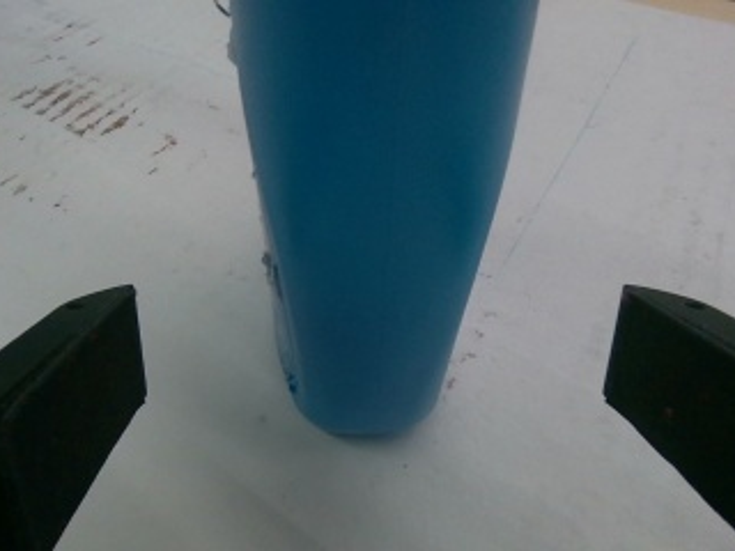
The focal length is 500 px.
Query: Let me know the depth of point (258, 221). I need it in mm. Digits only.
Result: 195
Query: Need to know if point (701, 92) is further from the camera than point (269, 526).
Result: Yes.
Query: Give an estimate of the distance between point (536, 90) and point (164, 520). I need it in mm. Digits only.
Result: 246
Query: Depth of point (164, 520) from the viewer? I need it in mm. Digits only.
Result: 126
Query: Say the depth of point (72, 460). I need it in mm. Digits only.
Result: 67
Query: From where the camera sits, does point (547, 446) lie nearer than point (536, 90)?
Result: Yes.
